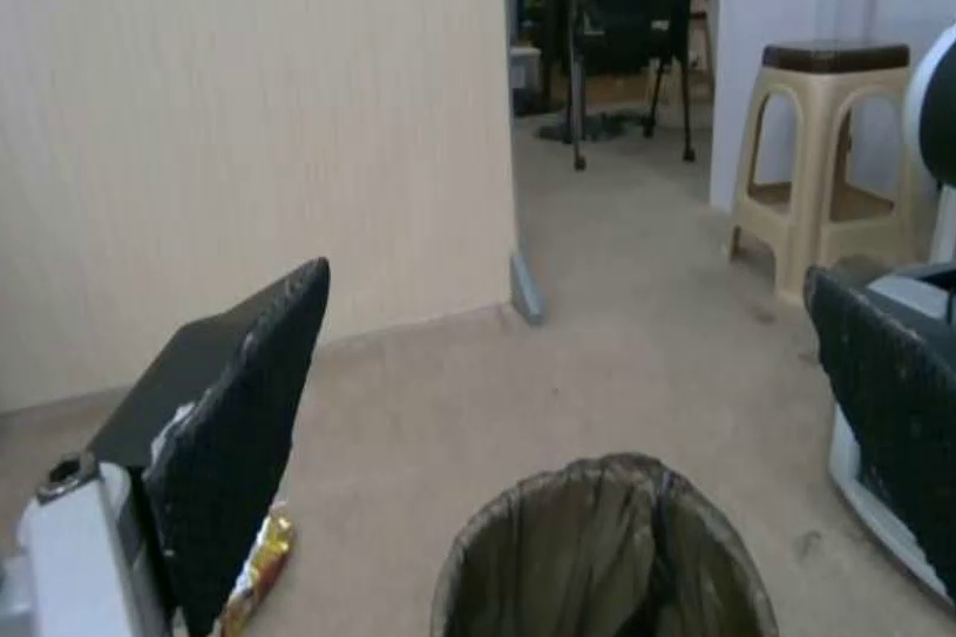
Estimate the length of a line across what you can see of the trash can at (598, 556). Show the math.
Real size: about 24.2 cm
Endpoints: (449, 556), (750, 558)
Size in pixels = sqrt((750 - 449)^2 + (558 - 556)^2) = 301 px
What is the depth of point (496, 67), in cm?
138.3
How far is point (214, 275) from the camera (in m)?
1.291
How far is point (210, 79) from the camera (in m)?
1.205
